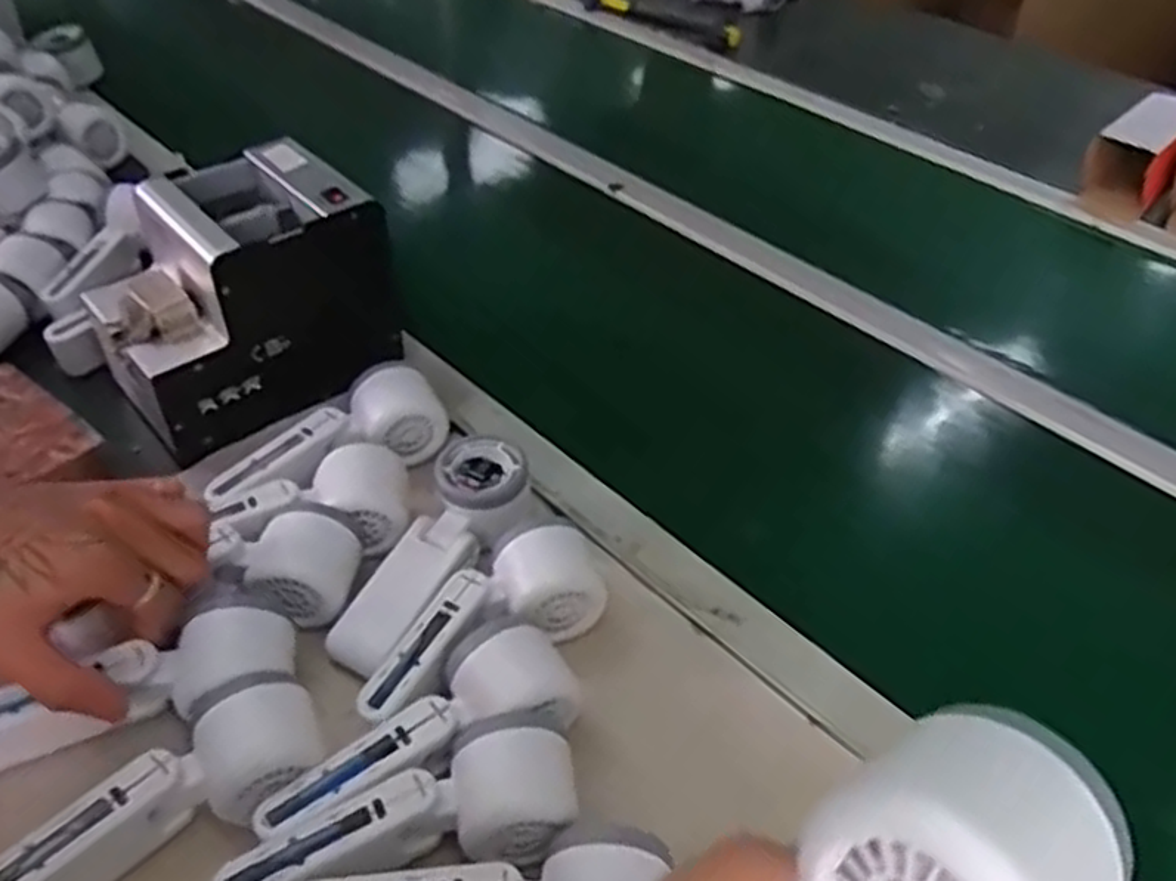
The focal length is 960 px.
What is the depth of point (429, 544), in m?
0.57
